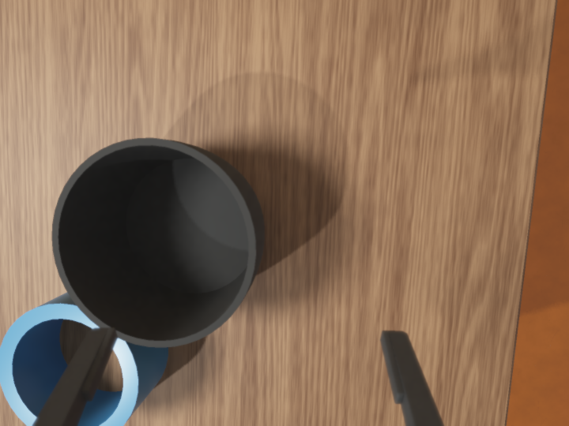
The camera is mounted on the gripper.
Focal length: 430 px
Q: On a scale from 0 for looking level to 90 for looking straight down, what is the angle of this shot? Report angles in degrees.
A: About 80°.
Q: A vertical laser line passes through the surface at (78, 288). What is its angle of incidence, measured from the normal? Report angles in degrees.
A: About 89°.
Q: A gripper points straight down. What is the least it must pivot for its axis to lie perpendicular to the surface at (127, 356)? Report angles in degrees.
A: About 1°.
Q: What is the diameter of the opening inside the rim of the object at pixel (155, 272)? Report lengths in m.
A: About 0.109 metres.
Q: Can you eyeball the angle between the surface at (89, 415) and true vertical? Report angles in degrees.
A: About 0°.
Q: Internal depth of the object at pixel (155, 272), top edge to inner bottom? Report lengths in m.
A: About 0.064 metres.
